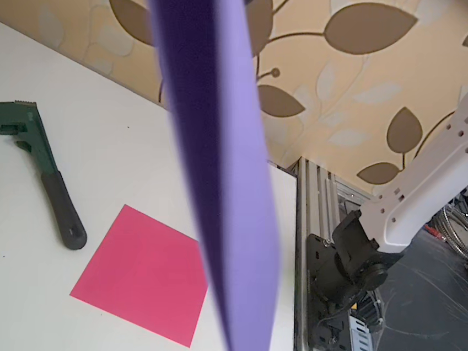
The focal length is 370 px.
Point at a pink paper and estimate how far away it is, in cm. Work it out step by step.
Pixel: (144, 274)
Endpoints: (129, 321), (170, 227)
Size in the image = √((170 − 129)² + (321 − 227)²) = 103 px
True size ≈ 13.6 cm
Depth = focal length × true size / size in the image = 370 × 13.6 / 103 = 48.9 cm
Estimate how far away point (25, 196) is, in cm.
44.6
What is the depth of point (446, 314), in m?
0.709
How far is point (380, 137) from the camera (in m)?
0.766
